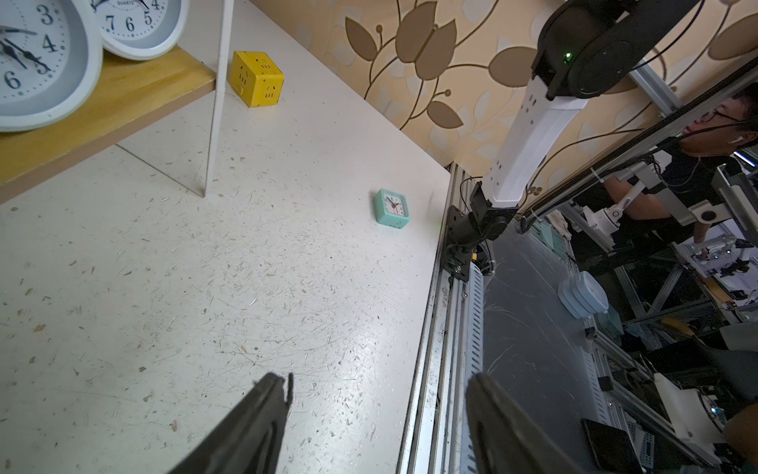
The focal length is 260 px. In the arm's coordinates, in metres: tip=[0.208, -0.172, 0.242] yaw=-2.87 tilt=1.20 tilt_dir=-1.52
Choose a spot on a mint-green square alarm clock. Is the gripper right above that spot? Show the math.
Mint-green square alarm clock: pixel (391, 206)
Spot straight below the gripper: (258, 432)
Offset right in the picture ≈ 0.143 m
Offset up in the picture ≈ 0.328 m
Picture right, in the arm's axes = (cos(yaw), sin(yaw)) = (cos(-2.87), sin(-2.87)) = (-0.963, -0.268)
Picture up, in the arm's axes = (-sin(yaw), cos(yaw)) = (0.268, -0.963)
Move = offset right × picture right + offset up × picture up = 0.143 × (-0.963, -0.268) + 0.328 × (0.268, -0.963) = (-0.050, -0.354) m
Goal = tip + move = (0.208, -0.172) + (-0.050, -0.354) = (0.158, -0.526) m
Distance to move = √((-0.050)² + (-0.354)²) = 0.358 m
Lined up (within 0.02 m)? 0.358 ≥ 0.02, so no
